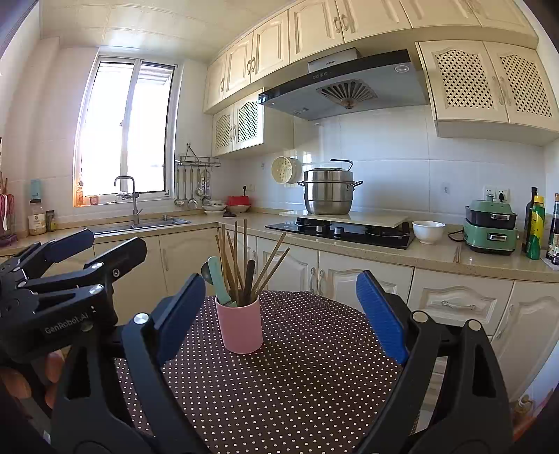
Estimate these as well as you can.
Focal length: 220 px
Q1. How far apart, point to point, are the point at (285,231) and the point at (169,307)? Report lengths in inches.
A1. 41.2

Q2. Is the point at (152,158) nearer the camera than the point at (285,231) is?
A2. No

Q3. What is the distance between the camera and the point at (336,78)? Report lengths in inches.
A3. 33.1

